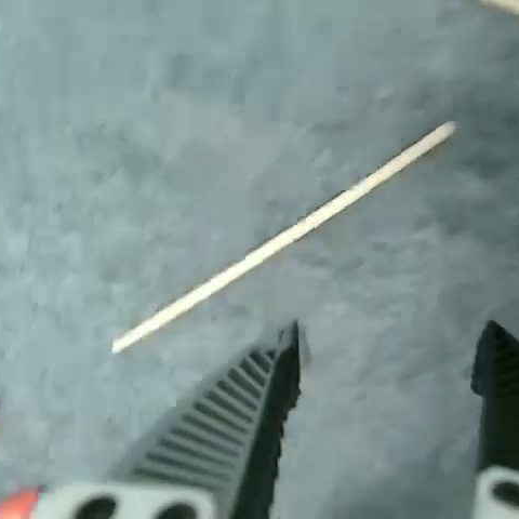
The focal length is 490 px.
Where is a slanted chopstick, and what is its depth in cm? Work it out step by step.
Location: (283, 239)
Opposite edges: (112, 351), (455, 125)
Apparent size = sqrt((455 - 112)^2 + (351 - 125)^2) = 411 px
Actual size ≈ 19.8 cm
Distance = focal length * actual size / apparent size = 490 * 19.8 / 411 = 23.6 cm
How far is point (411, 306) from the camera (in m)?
0.241
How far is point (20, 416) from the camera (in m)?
0.254
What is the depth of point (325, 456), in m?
0.261
